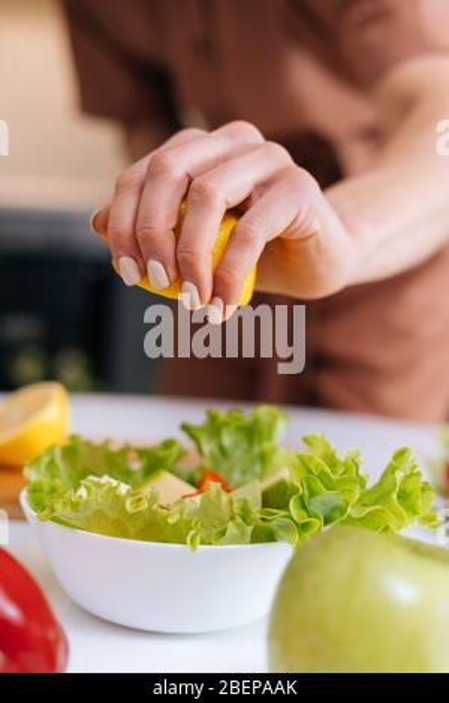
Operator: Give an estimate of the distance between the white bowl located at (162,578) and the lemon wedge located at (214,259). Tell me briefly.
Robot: Looks like 16.3 centimeters.
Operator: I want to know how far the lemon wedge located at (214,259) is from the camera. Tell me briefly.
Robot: Looks like 82.9 centimeters.
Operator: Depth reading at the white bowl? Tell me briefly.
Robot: Around 83.1 centimeters.
